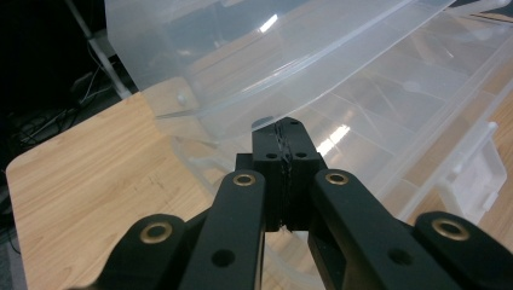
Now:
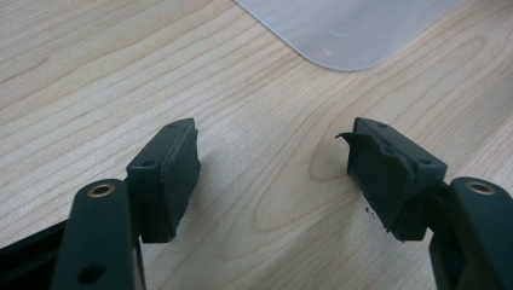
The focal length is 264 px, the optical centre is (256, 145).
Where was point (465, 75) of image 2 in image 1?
out of view
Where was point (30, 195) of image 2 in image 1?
out of view
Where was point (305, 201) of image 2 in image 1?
out of view
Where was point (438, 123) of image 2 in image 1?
out of view
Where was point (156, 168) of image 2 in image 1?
on the gripper
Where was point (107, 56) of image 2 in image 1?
out of view
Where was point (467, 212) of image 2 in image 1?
on the gripper
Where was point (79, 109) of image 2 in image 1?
out of view
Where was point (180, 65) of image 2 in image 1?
out of view
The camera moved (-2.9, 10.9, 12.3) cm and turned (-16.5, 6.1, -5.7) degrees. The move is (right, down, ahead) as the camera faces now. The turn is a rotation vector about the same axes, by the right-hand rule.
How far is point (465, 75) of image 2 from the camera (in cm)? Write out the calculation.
Match in image 1: out of view, so can't triangulate
Estimated depth: about 13.3 cm
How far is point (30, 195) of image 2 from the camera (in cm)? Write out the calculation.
Match in image 1: out of view, so can't triangulate
Estimated depth: about 10.4 cm
